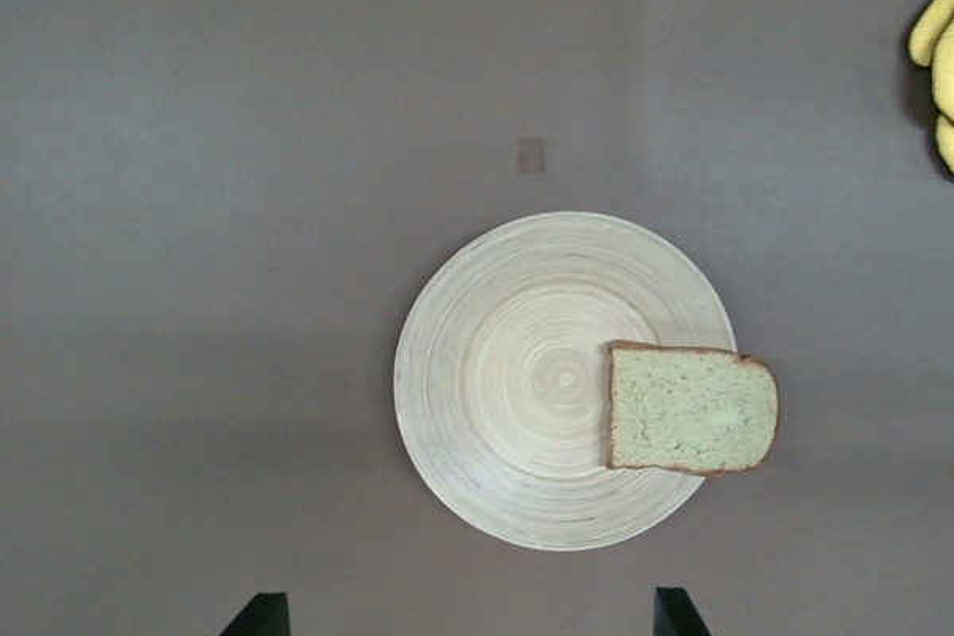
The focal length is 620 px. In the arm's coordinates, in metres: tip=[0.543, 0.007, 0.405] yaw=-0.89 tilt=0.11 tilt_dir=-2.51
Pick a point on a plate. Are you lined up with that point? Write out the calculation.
Plate: at (500, 382)
Going straight down, the gripper lands at: (504, 348)
Offset right in the image ≈ -0.005 m
Offset up in the image ≈ -0.032 m
Image right, in the arm's axes = (cos(yaw), sin(yaw)) = (cos(-0.89), sin(-0.89)) = (0.629, -0.777)
Image up, in the arm's axes = (-sin(yaw), cos(yaw)) = (0.777, 0.629)
Move = offset right × image right + offset up × image up = -0.005 × (0.629, -0.777) + (-0.032) × (0.777, 0.629) = (-0.028, -0.016) m
Goal = tip + move = (0.543, 0.007) + (-0.028, -0.016) = (0.515, -0.009) m
Distance to move = √((-0.028)² + (-0.016)²) = 0.032 m
Lined up (within 0.02 m)? 0.032 ≥ 0.02, so no
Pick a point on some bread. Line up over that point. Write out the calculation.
Bread: at (694, 409)
Going straight down, the gripper lands at: (504, 348)
Offset right in the image ≈ 0.161 m
Offset up in the image ≈ -0.049 m
Image right, in the arm's axes = (cos(yaw), sin(yaw)) = (cos(-0.89), sin(-0.89)) = (0.629, -0.777)
Image up, in the arm's axes = (-sin(yaw), cos(yaw)) = (0.777, 0.629)
Move = offset right × image right + offset up × image up = 0.161 × (0.629, -0.777) + (-0.049) × (0.777, 0.629) = (0.063, -0.156) m
Goal = tip + move = (0.543, 0.007) + (0.063, -0.156) = (0.606, -0.149) m
Distance to move = √(0.063² + (-0.156)²) = 0.168 m
Lined up before the move (within 0.02 m)? 0.168 ≥ 0.02, so no
